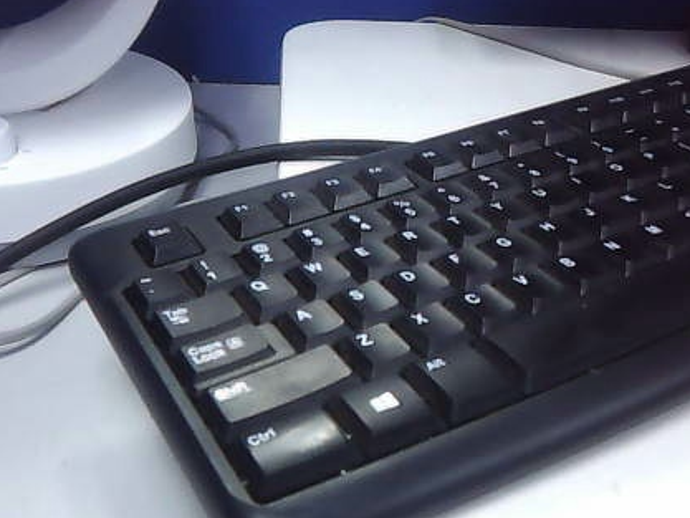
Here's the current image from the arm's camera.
what depth is pixel 641,25 at
Use mm. No need to be exact. 579
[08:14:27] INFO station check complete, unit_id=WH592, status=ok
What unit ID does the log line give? WH592
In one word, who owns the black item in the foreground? Unknown
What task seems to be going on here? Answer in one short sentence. No task is clearly under way, as nothing is being visibly handled.
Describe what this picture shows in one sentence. A black computer keyboard with white lettering lies on a white surface, with cables and white objects behind it and a dark blue background.
